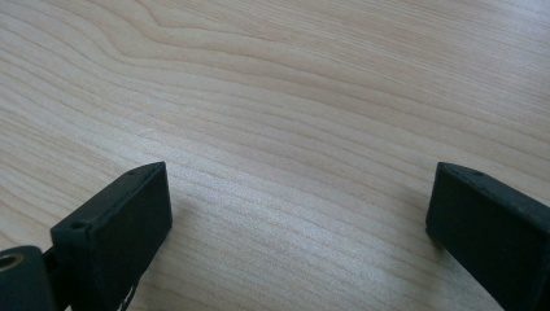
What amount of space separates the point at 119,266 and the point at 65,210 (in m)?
0.058

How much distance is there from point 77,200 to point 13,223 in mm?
21

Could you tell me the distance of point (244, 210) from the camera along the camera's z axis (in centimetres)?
10.1

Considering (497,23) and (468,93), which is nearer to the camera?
(468,93)

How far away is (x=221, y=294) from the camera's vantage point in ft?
0.293

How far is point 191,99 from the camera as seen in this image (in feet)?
0.404

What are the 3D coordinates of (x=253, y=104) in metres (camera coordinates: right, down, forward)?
(-0.009, -0.022, 0.122)

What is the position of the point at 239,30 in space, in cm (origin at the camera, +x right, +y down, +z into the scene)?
(-1.8, -6.3, 14.3)

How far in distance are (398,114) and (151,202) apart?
101 mm

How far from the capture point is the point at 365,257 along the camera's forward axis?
9.4cm

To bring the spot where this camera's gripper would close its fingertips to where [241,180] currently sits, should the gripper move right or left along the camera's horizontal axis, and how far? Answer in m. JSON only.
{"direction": "left", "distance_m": 0.021}

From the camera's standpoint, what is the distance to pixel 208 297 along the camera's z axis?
0.089 metres

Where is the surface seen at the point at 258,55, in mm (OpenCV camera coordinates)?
(-8, -48, 135)

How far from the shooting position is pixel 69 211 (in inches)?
3.96

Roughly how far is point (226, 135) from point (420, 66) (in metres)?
0.096

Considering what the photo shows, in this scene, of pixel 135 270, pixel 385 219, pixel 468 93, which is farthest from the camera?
pixel 468 93

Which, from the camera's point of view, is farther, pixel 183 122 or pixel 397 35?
pixel 397 35

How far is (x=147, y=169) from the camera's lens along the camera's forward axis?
7.8cm

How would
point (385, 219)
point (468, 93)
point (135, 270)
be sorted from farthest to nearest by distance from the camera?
point (468, 93), point (385, 219), point (135, 270)

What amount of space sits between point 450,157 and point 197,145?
0.100m

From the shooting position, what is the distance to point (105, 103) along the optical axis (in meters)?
0.122

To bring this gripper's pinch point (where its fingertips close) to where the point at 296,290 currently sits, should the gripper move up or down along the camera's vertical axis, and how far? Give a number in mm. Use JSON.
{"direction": "down", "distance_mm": 37}

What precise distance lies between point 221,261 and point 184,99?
7.0 cm

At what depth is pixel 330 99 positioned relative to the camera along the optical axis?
0.123 metres

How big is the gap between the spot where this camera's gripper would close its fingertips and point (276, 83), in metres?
0.042

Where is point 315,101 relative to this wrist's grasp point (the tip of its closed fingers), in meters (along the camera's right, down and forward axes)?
(0.009, -0.030, 0.010)

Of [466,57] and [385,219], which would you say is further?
[466,57]
